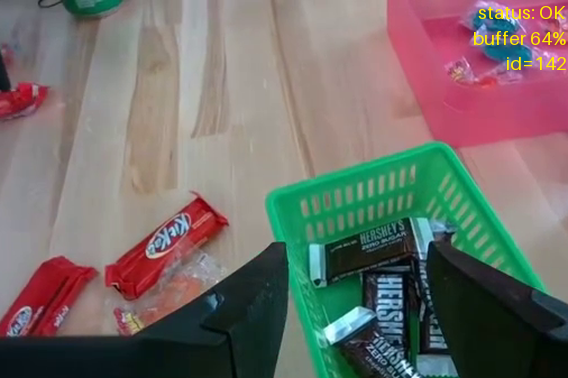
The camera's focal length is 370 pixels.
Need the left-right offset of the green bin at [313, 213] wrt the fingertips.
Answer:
left 0.022 metres
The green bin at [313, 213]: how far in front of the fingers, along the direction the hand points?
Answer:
0.108 metres
